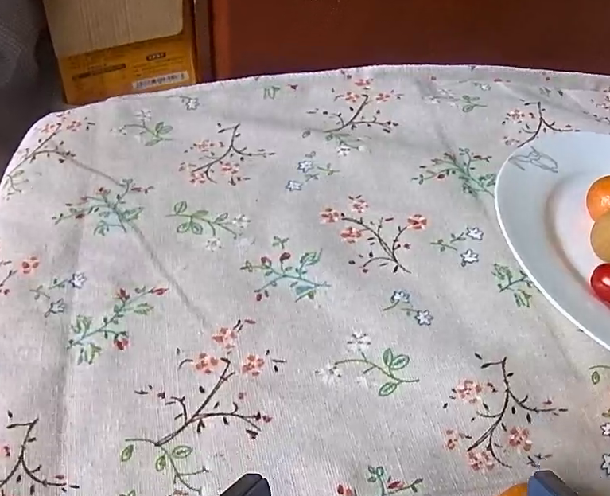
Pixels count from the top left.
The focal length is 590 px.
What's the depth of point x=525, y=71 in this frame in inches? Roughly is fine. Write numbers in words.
Sixteen inches

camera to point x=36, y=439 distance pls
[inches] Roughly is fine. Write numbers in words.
Nine inches

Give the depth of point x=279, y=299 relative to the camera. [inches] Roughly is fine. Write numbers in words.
Eleven inches

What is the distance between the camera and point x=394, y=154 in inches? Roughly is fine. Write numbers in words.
Fourteen inches

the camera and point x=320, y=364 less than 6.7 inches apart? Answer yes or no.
No

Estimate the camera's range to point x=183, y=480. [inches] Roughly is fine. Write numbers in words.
Eight inches

